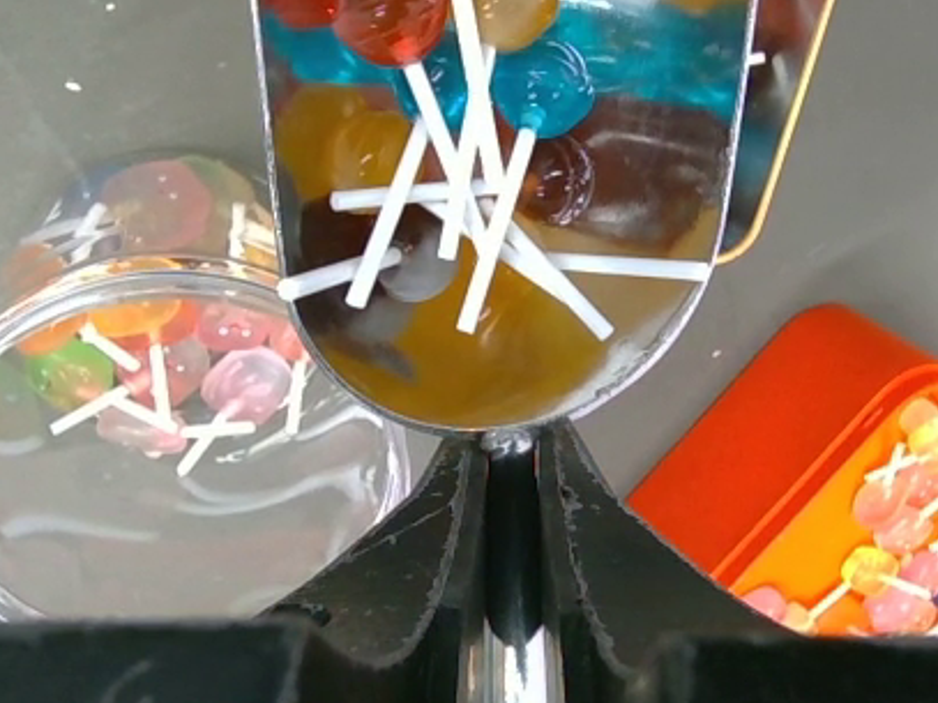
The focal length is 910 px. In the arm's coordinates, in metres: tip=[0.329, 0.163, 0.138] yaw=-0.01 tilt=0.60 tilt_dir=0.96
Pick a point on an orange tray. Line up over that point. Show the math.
Orange tray: pixel (763, 446)
Where the gripper would land: (357, 275)
Offset right in the picture ≈ 0.122 m
Offset up in the picture ≈ -0.061 m
Picture right, in the arm's axes = (cos(yaw), sin(yaw)) = (cos(-0.01), sin(-0.01)) = (1.000, -0.010)
Picture up, in the arm's axes = (-sin(yaw), cos(yaw)) = (0.010, 1.000)
Move = offset right × picture right + offset up × picture up = 0.122 × (1.000, -0.010) + (-0.061) × (0.010, 1.000) = (0.121, -0.062) m
Goal = tip + move = (0.329, 0.163) + (0.121, -0.062) = (0.450, 0.101) m
Distance to move = √(0.121² + (-0.062)²) = 0.136 m
Lined up to begin with (within 0.02 m)? 0.136 ≥ 0.02, so no
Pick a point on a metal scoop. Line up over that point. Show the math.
Metal scoop: pixel (489, 100)
Where the gripper would land: (357, 275)
Offset right in the picture ≈ -0.003 m
Offset up in the picture ≈ 0.061 m
Picture right, in the arm's axes = (cos(yaw), sin(yaw)) = (cos(-0.01), sin(-0.01)) = (1.000, -0.010)
Picture up, in the arm's axes = (-sin(yaw), cos(yaw)) = (0.010, 1.000)
Move = offset right × picture right + offset up × picture up = -0.003 × (1.000, -0.010) + 0.061 × (0.010, 1.000) = (-0.002, 0.061) m
Goal = tip + move = (0.329, 0.163) + (-0.002, 0.061) = (0.327, 0.224) m
Distance to move = √((-0.002)² + 0.061²) = 0.061 m
Lined up to begin with (within 0.02 m)? 0.061 ≥ 0.02, so no
